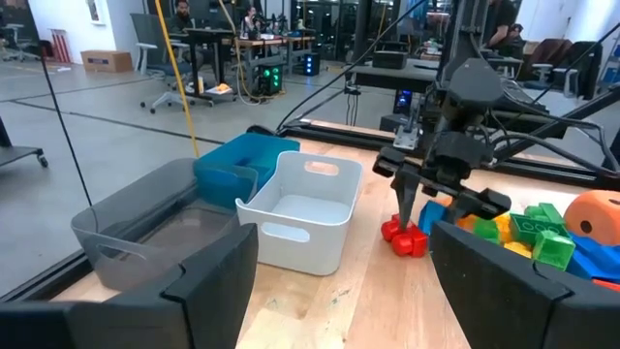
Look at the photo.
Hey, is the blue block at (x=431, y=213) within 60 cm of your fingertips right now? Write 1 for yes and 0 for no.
1

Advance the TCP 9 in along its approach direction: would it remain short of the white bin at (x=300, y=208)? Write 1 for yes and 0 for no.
1

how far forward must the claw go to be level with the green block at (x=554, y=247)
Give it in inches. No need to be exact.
9

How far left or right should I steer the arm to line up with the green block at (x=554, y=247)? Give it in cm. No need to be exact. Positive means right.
+28

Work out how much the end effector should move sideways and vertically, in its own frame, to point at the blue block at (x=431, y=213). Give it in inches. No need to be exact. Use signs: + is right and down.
(+6, +6)

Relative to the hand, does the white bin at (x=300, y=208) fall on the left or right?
left

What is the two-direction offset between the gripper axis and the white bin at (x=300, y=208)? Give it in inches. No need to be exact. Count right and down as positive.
(-1, +7)

